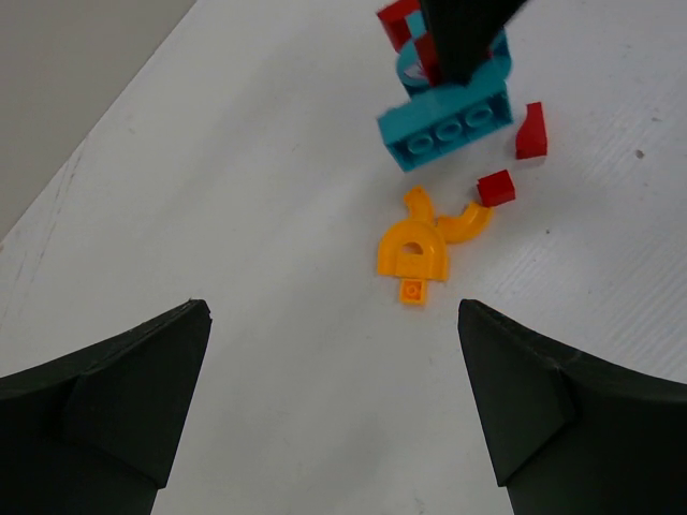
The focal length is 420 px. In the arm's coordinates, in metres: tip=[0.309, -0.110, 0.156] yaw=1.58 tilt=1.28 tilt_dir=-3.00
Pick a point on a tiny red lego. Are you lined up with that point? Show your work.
Tiny red lego: at (497, 190)
Where the gripper would land if lowered straight down: (428, 359)
Offset right in the picture ≈ 0.058 m
Offset up in the picture ≈ 0.100 m
Picture right, in the arm's axes = (cos(yaw), sin(yaw)) = (cos(1.58), sin(1.58)) = (-0.009, 1.000)
Picture up, in the arm's axes = (-sin(yaw), cos(yaw)) = (-1.000, -0.009)
Move = offset right · picture right + offset up · picture up = 0.058 · (-0.009, 1.000) + 0.100 · (-1.000, -0.009) = (-0.101, 0.057) m
New position = tip + move = (0.309, -0.110) + (-0.101, 0.057) = (0.208, -0.053) m
Distance to move = √((-0.101)² + 0.057²) = 0.116 m
Lined up (within 0.02 m)? 0.116 ≥ 0.02, so no
